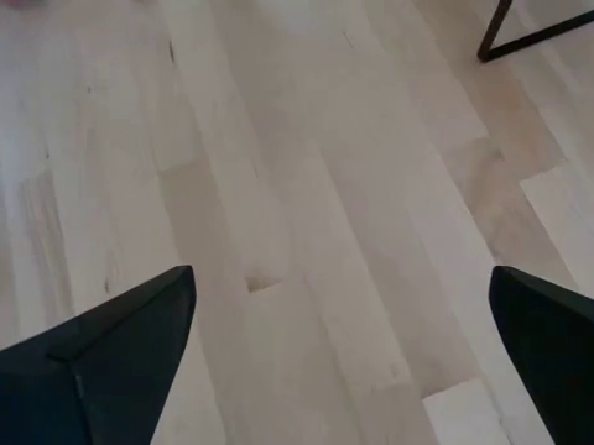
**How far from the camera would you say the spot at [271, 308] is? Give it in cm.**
31.5 cm

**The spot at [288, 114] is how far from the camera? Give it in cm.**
36.6 cm

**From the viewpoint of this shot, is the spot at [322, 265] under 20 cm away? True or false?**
False

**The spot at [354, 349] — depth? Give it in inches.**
11.8 in

